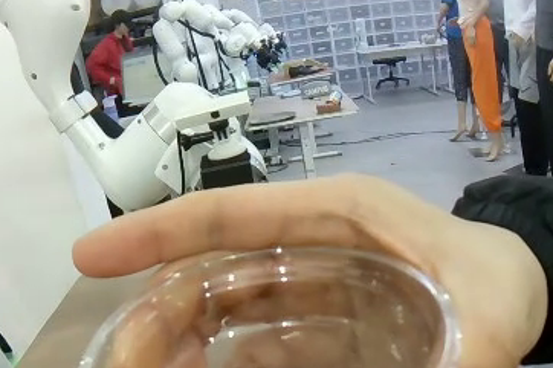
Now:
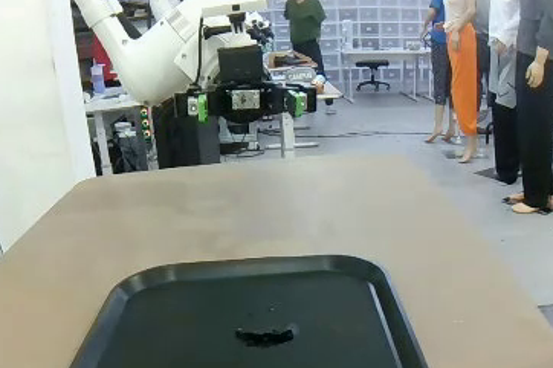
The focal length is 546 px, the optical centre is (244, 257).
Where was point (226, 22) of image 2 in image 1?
[207, 130]
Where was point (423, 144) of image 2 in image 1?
[449, 143]
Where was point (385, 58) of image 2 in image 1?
[402, 54]
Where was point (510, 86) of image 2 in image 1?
[532, 80]
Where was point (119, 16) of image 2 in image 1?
[92, 113]
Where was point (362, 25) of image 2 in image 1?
[376, 21]
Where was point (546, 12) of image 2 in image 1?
out of view
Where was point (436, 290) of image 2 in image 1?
out of view
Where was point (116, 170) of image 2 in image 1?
hidden
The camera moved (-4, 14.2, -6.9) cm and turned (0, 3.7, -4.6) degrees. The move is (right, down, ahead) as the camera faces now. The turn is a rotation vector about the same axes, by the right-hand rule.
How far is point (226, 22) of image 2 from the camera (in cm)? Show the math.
Same point in image 1: (207, 130)
Lens distortion: too large to triangulate
Depth by eye ≈ 59.3 cm
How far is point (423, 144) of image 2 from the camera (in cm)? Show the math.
Same point in image 1: (449, 143)
Lens distortion: too large to triangulate
Depth by eye ≈ 443.8 cm
